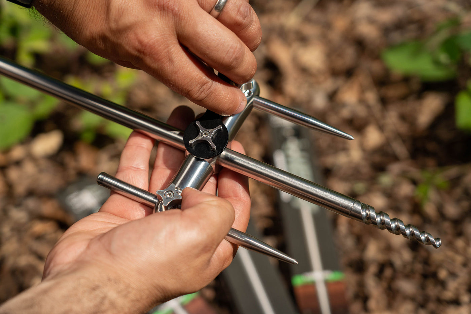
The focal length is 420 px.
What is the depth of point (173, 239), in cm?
22.4
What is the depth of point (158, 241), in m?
0.224
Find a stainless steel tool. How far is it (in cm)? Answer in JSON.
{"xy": [156, 199], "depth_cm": 25.4}
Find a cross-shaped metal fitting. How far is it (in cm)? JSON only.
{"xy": [205, 136], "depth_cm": 25.7}
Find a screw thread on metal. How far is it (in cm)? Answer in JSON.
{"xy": [397, 226], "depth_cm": 24.4}
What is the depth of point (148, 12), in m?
0.228
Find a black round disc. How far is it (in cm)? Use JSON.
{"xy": [216, 138], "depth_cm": 25.9}
